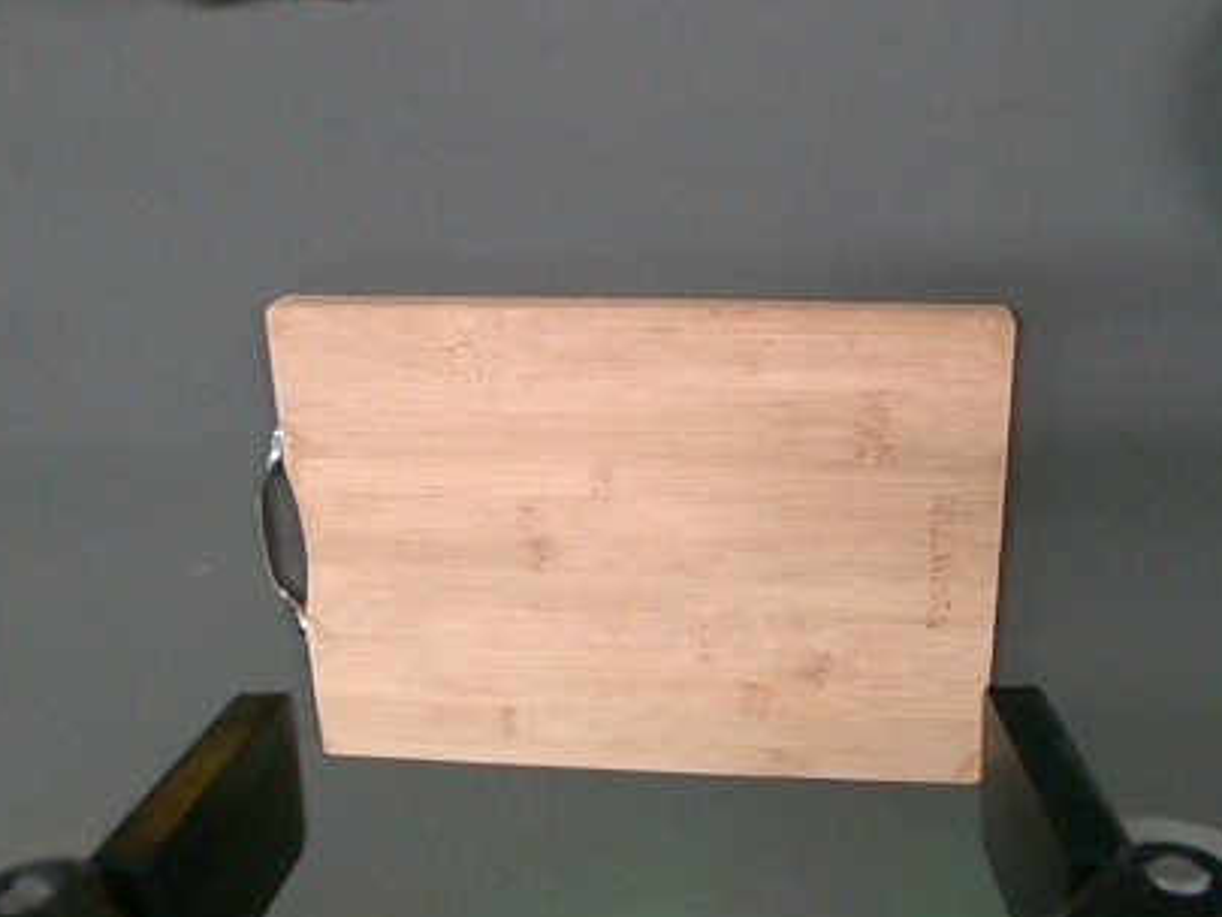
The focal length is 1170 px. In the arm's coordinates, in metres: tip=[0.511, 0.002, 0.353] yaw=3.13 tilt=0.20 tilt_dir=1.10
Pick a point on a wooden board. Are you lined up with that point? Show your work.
Wooden board: at (641, 532)
Going straight down, the gripper lands at: (766, 249)
Offset right in the image ≈ -0.058 m
Offset up in the image ≈ -0.131 m
Image right, in the arm's axes = (cos(yaw), sin(yaw)) = (cos(3.13), sin(3.13)) = (-1.000, 0.012)
Image up, in the arm's axes = (-sin(yaw), cos(yaw)) = (-0.012, -1.000)
Move = offset right · image right + offset up · image up = -0.058 · (-1.000, 0.012) + (-0.131) · (-0.012, -1.000) = (0.060, 0.130) m
Goal = tip + move = (0.511, 0.002) + (0.060, 0.130) = (0.571, 0.132) m
Distance to move = √(0.060² + 0.130²) = 0.143 m
Lined up (within 0.02 m)? 0.143 ≥ 0.02, so no
